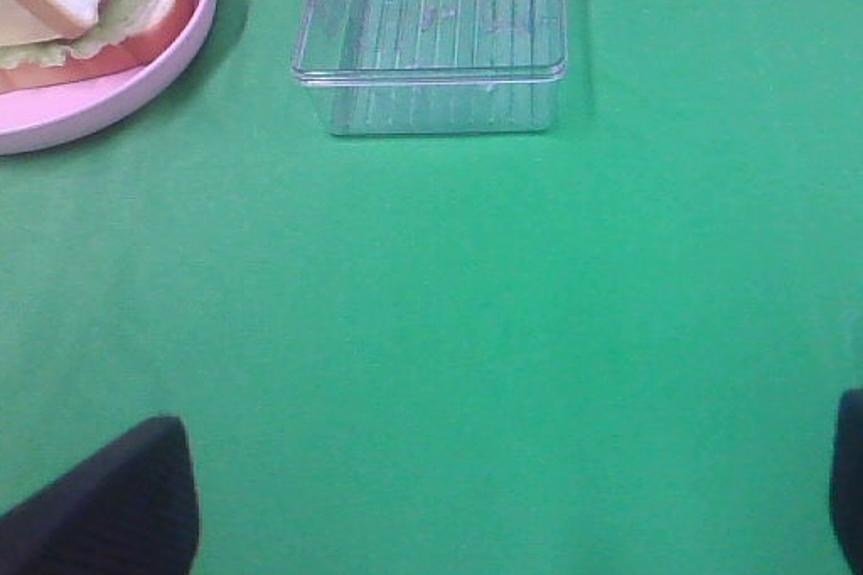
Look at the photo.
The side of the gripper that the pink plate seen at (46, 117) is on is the left.
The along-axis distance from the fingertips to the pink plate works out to 346 millimetres.
